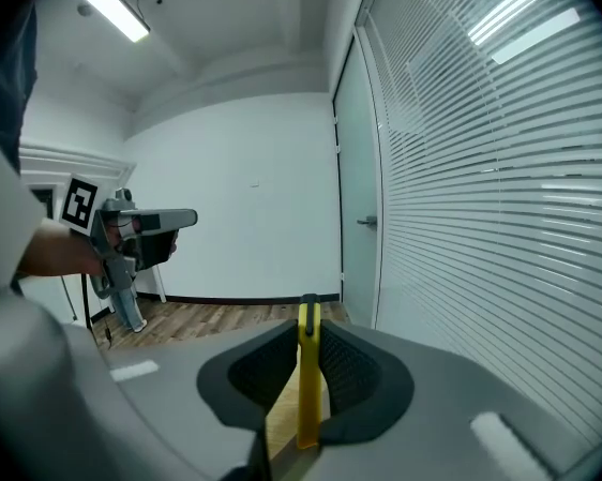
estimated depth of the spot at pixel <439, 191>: 0.40 metres.
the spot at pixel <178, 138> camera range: 1.64 metres.
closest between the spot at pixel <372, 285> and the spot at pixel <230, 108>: The spot at pixel <372, 285>.
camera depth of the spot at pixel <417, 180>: 0.49 metres.
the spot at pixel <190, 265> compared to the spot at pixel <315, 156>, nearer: The spot at pixel <315, 156>.
